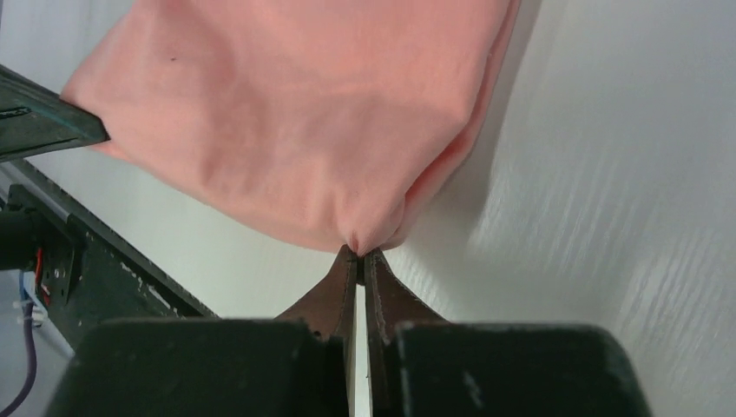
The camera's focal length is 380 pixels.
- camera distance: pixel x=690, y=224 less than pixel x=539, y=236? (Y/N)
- Y.
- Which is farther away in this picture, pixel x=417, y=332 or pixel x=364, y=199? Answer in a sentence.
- Between pixel x=364, y=199 and pixel x=417, y=332, the one that lies farther from the camera is pixel x=364, y=199.
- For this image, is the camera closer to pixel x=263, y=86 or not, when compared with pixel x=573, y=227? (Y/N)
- N.
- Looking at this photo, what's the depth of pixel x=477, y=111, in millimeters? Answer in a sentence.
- From the lens, pixel x=477, y=111 is about 147 mm away.
